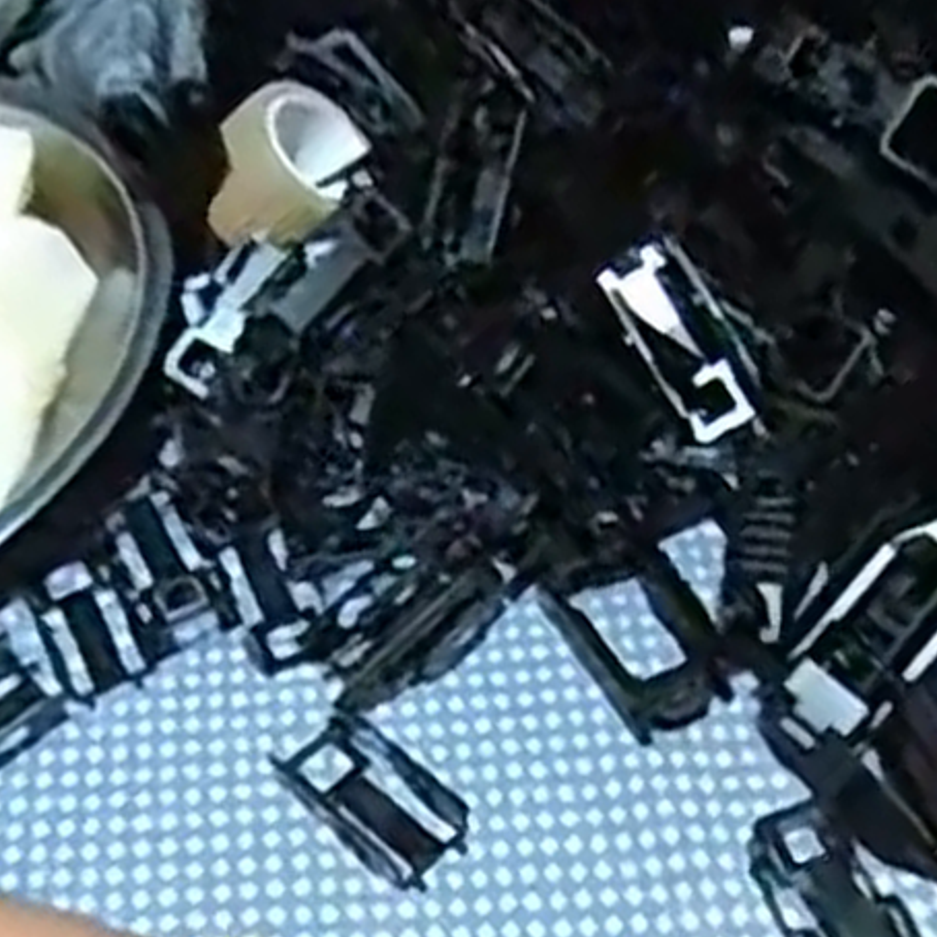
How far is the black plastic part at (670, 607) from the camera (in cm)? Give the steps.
Edges: (589, 559), (703, 717)
True span ≈ 3.9 cm
Span in the image = √((703 − 589)² + (717 − 559)²) = 195 px
Focal length ≈ 1580 px
Depth = focal length × true span / span in the image = 1580 × 3.9 / 195 = 31.6 cm
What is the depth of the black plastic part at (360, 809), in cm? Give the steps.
Edges: (330, 717), (463, 850)
True span ≈ 3.6 cm
Span in the image = √((463 − 330)² + (850 − 717)²) = 188 px
Depth = focal length × true span / span in the image = 1580 × 3.6 / 188 = 30.3 cm
